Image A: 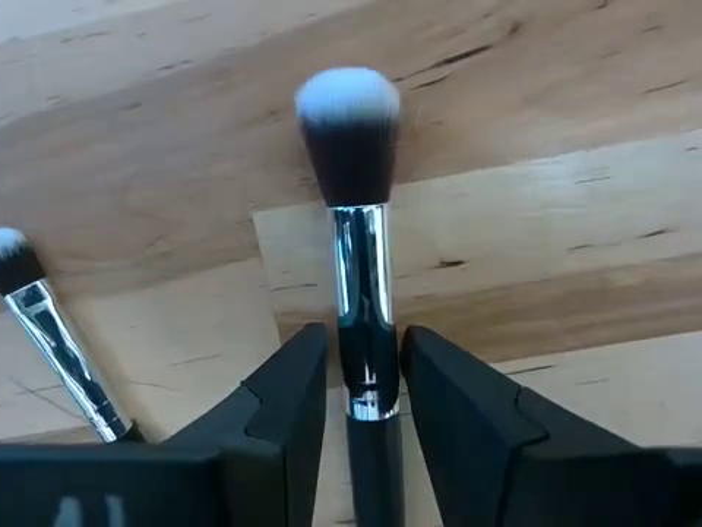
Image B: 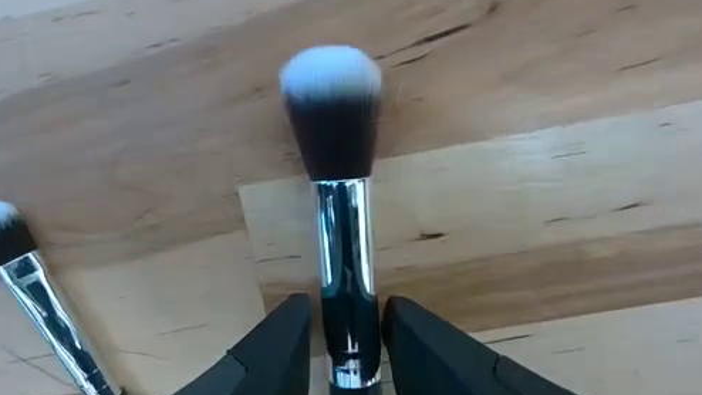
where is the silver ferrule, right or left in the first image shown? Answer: Left
